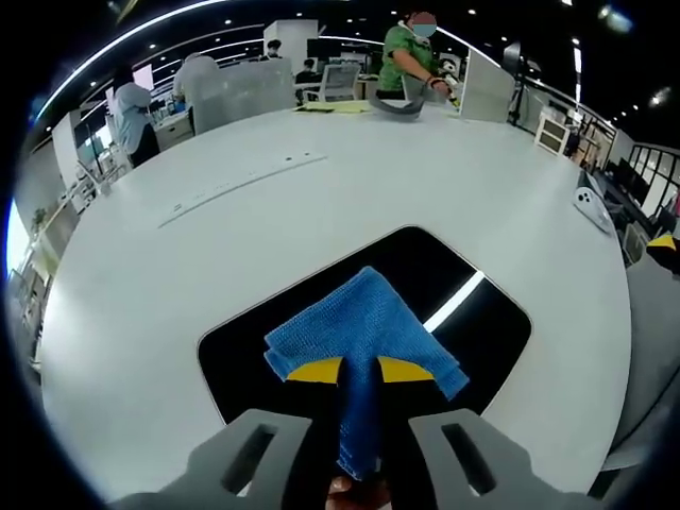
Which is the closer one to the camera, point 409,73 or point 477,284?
point 477,284

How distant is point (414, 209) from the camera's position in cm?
24.9

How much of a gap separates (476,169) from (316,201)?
311 mm

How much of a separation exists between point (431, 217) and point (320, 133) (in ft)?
1.179

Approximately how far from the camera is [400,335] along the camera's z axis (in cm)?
12.6

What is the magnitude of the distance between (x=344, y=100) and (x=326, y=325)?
2817 millimetres

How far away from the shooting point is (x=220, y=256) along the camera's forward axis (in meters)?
0.195

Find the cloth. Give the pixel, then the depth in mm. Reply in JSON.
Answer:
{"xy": [361, 340], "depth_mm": 122}

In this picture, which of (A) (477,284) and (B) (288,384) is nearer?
(B) (288,384)

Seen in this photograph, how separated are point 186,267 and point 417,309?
22.1 cm

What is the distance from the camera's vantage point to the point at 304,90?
2.130 metres

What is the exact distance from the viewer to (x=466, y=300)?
0.531ft

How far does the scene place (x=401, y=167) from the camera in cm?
32.8

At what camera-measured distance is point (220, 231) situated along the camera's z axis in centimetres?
22.1

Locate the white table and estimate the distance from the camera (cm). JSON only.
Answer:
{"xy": [319, 213], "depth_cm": 24.0}

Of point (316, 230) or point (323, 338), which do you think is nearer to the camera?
point (323, 338)

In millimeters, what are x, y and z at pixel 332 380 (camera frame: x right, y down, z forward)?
(-9, 52, 86)

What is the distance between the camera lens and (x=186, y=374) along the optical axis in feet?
0.383

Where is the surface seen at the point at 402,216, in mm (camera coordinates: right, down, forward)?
(54, -48, 239)

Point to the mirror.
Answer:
(468, 319)
